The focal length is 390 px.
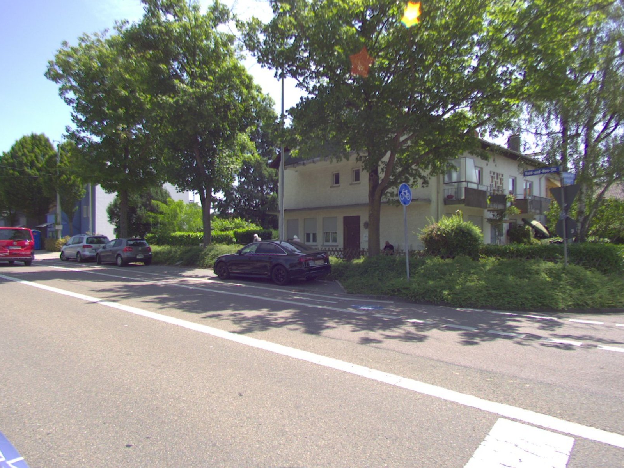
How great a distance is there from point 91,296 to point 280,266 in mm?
5654

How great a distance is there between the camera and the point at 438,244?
15.9 meters

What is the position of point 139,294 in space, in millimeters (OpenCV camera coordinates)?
(-4490, 1515, 9876)

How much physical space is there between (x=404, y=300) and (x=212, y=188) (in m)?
12.8

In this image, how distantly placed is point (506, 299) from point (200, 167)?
1522cm

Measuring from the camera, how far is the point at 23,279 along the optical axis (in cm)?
1313

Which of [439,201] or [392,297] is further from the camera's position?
[439,201]

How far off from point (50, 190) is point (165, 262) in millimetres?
26168

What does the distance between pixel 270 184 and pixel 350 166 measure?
19.8 metres

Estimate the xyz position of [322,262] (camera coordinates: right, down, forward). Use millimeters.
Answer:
(344, 930, 12960)

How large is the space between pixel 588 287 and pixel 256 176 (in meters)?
34.4

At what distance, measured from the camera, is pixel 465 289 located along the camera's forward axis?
9752 millimetres

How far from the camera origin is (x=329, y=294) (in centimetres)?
1142

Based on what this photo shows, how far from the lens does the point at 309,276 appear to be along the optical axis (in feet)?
40.8

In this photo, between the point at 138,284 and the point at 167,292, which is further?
the point at 138,284

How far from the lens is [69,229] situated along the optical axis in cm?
4267

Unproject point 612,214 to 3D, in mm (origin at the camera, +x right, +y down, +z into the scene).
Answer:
(13604, -854, 18370)

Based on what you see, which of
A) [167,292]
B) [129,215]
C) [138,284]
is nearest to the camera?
[167,292]

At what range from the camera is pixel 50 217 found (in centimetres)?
4266

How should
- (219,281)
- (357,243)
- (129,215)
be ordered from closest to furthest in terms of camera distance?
(219,281), (357,243), (129,215)

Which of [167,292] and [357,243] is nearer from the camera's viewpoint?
[167,292]

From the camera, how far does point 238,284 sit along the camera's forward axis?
1362 cm

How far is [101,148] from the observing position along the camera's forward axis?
25.0 m
